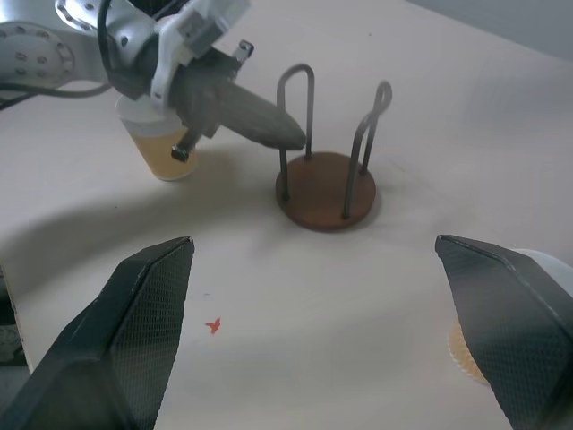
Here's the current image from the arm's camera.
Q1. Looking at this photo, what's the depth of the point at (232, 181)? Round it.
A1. The distance from the camera to the point at (232, 181) is 38 cm.

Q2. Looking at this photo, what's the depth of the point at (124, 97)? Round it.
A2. The distance from the camera to the point at (124, 97) is 34 cm.

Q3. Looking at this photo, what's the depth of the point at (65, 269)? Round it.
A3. The distance from the camera to the point at (65, 269) is 33 cm.

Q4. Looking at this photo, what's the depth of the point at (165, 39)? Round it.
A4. The distance from the camera to the point at (165, 39) is 23 cm.

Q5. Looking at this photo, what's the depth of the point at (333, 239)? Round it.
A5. The distance from the camera to the point at (333, 239) is 33 cm.

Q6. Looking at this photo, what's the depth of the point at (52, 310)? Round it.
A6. The distance from the camera to the point at (52, 310) is 30 cm.

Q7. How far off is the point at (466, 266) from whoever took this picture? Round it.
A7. Relative to the camera, the point at (466, 266) sits at a depth of 9 cm.

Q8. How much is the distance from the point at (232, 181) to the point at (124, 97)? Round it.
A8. The point at (124, 97) lies at a distance from the point at (232, 181) of about 13 cm.

